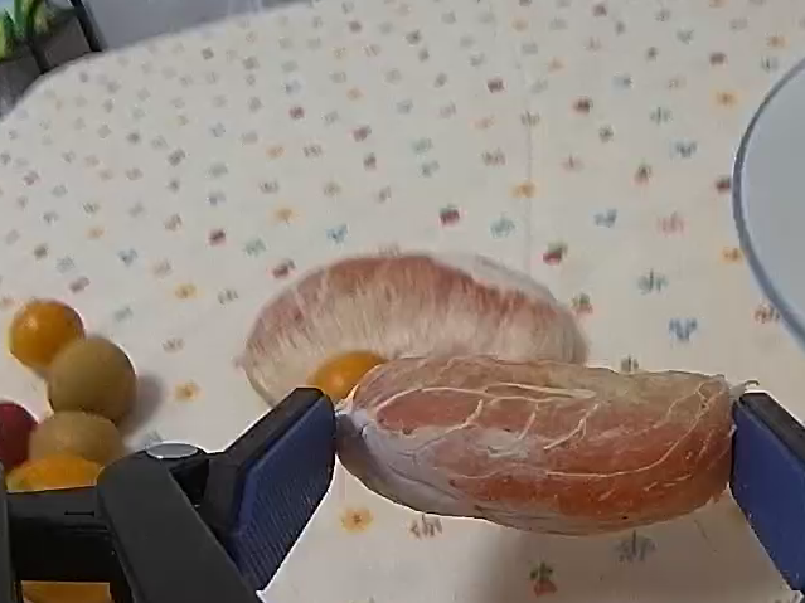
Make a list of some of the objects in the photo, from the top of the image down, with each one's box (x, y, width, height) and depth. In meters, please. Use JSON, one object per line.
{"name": "small orange fruit", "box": [8, 300, 76, 73], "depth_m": 0.265}
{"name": "green-brown round fruit", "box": [48, 336, 89, 88], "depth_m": 0.238}
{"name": "green-brown round fruit", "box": [29, 410, 93, 55], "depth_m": 0.216}

